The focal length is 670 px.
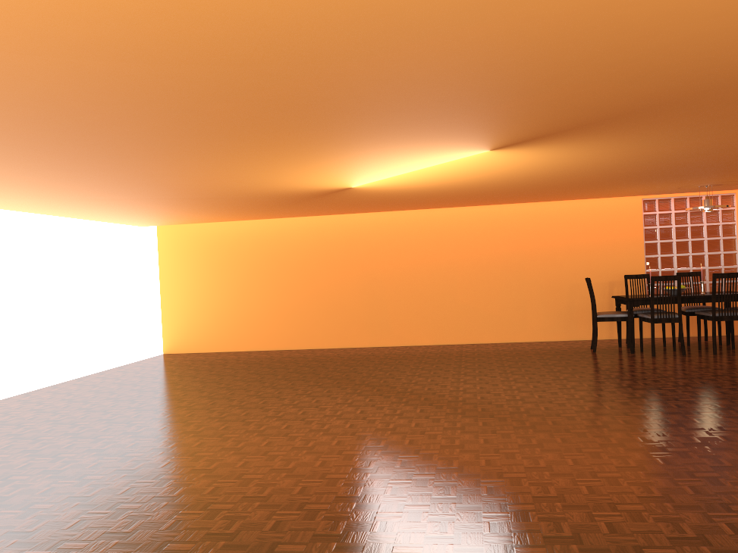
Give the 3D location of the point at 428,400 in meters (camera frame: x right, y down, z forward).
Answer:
(0.45, 0.92, 5.00)

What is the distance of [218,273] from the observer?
29.7 feet

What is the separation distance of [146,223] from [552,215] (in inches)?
199

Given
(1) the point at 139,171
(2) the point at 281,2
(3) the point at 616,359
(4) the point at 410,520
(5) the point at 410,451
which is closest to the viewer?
(2) the point at 281,2

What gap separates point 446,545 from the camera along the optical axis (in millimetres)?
2357

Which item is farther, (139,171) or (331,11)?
(139,171)

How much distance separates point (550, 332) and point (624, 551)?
6.34m

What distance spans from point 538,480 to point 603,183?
4.13 metres

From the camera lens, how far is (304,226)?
8.87 m

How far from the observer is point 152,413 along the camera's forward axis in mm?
5039

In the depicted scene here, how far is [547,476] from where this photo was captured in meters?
3.08

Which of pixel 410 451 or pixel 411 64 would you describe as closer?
pixel 411 64

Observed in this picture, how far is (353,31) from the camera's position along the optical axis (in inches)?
81.2

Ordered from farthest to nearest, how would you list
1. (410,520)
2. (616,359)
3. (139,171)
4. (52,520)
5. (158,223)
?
1. (158,223)
2. (616,359)
3. (139,171)
4. (52,520)
5. (410,520)

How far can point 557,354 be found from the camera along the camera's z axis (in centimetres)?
714

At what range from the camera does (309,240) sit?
8.87 metres

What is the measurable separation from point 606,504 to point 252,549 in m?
1.39

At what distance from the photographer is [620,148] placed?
4439 millimetres

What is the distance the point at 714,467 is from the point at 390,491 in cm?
150

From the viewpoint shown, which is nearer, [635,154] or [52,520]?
[52,520]

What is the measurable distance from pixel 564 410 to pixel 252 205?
3830mm

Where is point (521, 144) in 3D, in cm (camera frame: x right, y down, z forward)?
(93, -81, 412)

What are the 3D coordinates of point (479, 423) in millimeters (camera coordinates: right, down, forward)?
(692, 917, 4194)
